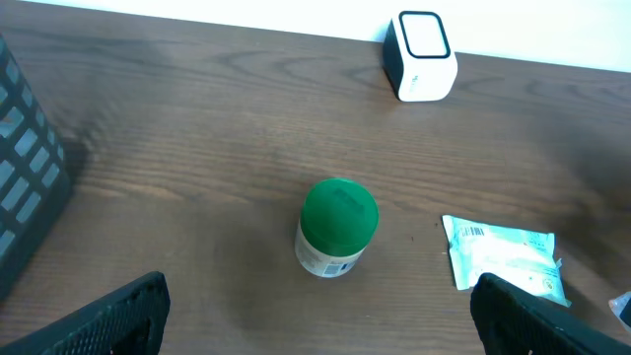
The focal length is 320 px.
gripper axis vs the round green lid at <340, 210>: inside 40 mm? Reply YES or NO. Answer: NO
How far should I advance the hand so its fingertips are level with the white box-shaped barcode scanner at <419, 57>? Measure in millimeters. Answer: 417 mm
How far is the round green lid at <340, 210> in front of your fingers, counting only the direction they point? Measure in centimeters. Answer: 16.1 cm
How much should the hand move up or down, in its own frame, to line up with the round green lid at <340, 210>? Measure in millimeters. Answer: 72 mm down
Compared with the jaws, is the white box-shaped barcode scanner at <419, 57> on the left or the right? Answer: Right
